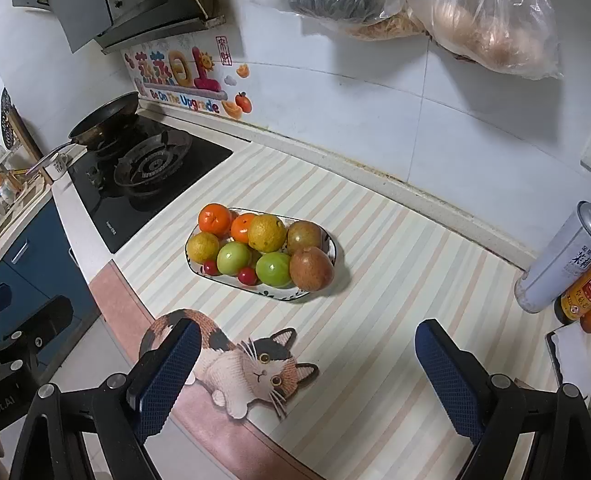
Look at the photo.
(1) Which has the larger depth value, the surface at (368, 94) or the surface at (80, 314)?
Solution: the surface at (80, 314)
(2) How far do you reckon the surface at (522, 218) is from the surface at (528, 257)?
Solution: ~8.1 cm
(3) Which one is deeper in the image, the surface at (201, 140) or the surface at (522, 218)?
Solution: the surface at (201, 140)
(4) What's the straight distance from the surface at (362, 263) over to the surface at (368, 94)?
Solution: ~29.0 cm
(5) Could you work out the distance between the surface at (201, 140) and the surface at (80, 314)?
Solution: ~122.0 cm
